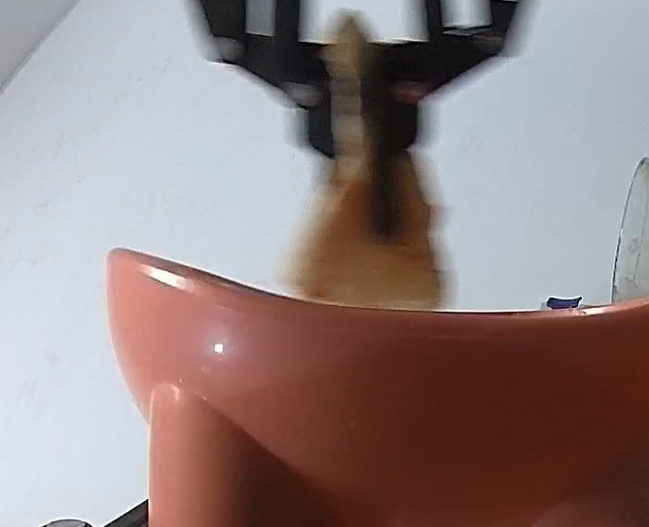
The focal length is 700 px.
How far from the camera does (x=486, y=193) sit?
894mm

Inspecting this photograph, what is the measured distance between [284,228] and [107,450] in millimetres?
392

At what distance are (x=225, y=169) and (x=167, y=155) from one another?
149 mm

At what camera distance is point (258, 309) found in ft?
0.297

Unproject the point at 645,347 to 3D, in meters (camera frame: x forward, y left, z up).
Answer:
(0.086, -0.043, -0.011)

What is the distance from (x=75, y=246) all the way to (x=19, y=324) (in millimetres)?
164

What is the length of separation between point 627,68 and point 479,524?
972 millimetres

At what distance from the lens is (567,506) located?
9.0 cm

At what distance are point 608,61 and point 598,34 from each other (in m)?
0.062

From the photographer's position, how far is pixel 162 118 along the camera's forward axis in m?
1.258

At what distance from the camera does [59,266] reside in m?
1.157

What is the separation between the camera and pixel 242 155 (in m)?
1.103

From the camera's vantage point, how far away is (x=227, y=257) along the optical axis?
0.987 m

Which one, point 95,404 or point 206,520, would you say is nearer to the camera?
point 206,520

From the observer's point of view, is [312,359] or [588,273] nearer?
[312,359]

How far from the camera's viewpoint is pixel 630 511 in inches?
3.43

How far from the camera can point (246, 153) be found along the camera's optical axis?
1.098 m

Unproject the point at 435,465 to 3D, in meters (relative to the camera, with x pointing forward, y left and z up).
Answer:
(0.089, -0.014, -0.027)

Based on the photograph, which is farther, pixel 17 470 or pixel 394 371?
pixel 17 470

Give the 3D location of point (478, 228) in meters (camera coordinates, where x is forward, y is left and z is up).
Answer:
(0.871, -0.193, 0.045)

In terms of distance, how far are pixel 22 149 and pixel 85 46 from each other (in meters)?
0.306
